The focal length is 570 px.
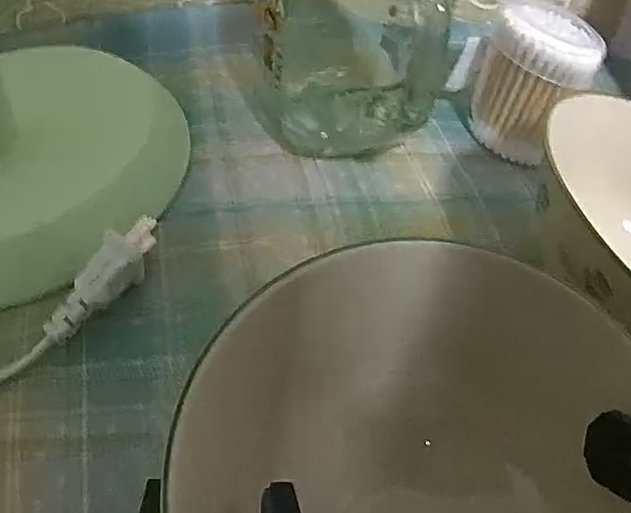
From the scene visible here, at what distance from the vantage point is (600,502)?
0.425 ft

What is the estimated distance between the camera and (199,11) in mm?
325

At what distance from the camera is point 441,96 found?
0.309m

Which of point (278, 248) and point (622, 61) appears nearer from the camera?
point (278, 248)

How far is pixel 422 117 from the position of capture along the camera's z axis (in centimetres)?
26.5

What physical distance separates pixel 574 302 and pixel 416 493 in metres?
0.067

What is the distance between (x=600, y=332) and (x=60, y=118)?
0.225 meters

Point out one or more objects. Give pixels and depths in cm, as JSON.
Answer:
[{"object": "plate", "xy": [422, 471], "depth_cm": 14.7}, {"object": "fan", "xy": [16, 176], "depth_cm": 20.8}, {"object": "jar", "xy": [357, 9], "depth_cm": 19.6}]

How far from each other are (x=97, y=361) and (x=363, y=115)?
14.9 centimetres

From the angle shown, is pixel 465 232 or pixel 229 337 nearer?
pixel 229 337

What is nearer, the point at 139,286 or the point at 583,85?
the point at 139,286

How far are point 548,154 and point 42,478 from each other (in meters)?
0.196

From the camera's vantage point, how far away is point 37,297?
0.632ft

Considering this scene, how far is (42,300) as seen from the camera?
19.4 cm

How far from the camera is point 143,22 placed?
31.5cm

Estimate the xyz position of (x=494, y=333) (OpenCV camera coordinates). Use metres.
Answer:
(0.047, 0.018, 0.141)

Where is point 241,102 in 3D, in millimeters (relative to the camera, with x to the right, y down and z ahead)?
(-36, -80, 284)

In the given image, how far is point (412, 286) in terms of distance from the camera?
0.452 ft
